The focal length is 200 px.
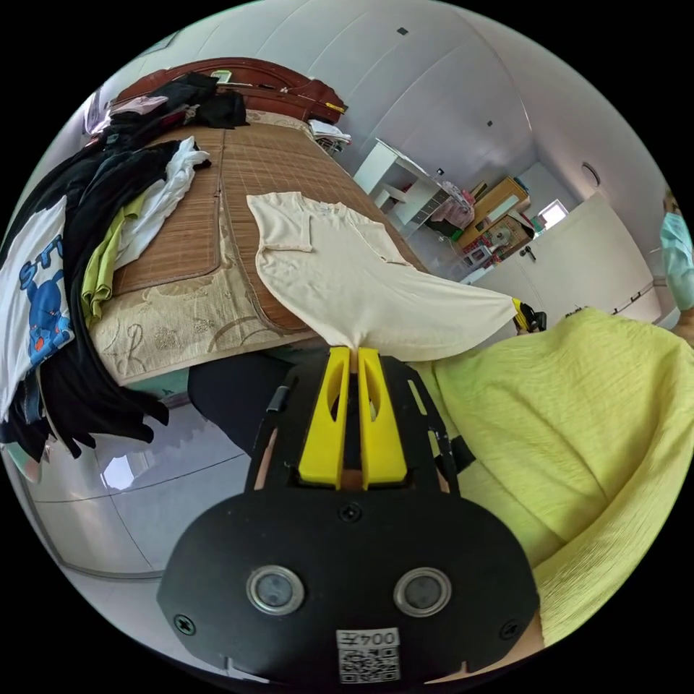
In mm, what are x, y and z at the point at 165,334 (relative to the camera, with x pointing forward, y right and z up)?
(238, -283, 28)

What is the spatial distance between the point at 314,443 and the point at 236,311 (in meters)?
0.32

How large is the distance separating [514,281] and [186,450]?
260.5 cm

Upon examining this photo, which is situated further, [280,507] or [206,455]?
[206,455]

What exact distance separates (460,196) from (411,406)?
419.3 centimetres

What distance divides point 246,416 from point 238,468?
616 millimetres

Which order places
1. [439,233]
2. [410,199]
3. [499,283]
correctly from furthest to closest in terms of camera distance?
[439,233], [410,199], [499,283]

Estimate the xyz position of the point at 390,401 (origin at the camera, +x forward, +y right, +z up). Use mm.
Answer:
(86, 18, -21)

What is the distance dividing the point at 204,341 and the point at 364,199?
1.02 meters

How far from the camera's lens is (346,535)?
4.0 cm

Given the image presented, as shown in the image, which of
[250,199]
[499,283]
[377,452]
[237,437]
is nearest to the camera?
[377,452]

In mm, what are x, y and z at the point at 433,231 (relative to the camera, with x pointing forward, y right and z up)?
(3164, 1534, 2208)

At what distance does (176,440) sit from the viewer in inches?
23.07

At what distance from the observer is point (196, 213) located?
1.222 ft

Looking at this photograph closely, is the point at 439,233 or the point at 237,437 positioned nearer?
the point at 237,437

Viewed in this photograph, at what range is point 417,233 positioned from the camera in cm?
284.0

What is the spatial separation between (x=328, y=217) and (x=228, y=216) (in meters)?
0.32

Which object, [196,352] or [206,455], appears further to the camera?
[206,455]

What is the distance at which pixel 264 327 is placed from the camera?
13.15 inches

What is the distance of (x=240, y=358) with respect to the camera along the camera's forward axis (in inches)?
11.97

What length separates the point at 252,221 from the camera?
1.478 ft

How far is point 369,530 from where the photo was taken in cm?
4.1

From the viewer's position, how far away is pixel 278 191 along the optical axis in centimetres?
56.9
